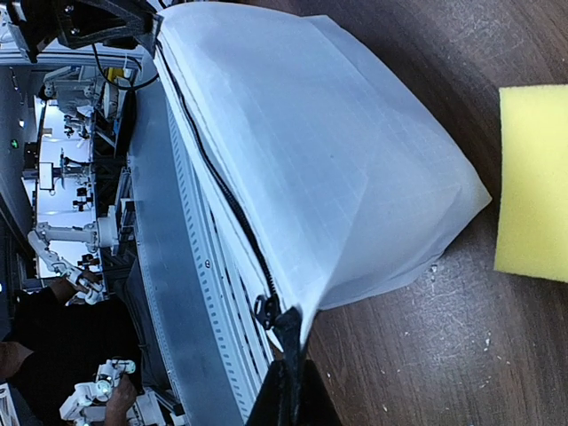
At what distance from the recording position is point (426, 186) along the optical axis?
9.0cm

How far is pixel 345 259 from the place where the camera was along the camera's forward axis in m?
0.077

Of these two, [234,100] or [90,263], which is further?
[90,263]

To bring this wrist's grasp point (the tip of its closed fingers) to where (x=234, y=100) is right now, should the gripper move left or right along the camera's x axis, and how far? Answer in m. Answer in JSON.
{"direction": "left", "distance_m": 0.020}

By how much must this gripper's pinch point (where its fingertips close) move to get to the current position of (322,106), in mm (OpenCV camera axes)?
(10, -91, 8)

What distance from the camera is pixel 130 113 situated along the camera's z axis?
71.9cm

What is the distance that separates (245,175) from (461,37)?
13.1cm

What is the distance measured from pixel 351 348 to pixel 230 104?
17.5 centimetres

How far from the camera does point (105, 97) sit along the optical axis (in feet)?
2.519

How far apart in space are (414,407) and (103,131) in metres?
4.047

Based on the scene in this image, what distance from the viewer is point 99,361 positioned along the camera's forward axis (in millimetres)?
770

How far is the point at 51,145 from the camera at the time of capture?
2.803m

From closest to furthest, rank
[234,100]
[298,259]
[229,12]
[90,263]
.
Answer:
1. [298,259]
2. [234,100]
3. [229,12]
4. [90,263]

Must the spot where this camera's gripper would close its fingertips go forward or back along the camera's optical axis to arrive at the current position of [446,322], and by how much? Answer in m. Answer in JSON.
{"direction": "forward", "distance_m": 0.047}

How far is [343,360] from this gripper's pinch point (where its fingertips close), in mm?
126

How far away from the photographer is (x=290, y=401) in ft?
0.217

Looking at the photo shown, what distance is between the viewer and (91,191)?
117.82 inches

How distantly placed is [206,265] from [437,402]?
0.288 m

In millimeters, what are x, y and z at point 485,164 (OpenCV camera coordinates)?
(93, -22, 120)

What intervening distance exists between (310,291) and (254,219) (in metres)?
0.026

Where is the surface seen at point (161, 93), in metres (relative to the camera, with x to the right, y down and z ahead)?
(-0.240, -0.221, 0.504)

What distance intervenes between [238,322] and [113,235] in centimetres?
84.1

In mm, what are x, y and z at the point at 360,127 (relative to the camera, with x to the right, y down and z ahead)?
(24, -28, 97)

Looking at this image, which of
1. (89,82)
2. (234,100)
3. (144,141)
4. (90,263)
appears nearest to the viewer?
(234,100)

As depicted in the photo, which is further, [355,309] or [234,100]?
[355,309]

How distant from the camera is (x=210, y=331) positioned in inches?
14.95

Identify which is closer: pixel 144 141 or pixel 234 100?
pixel 234 100
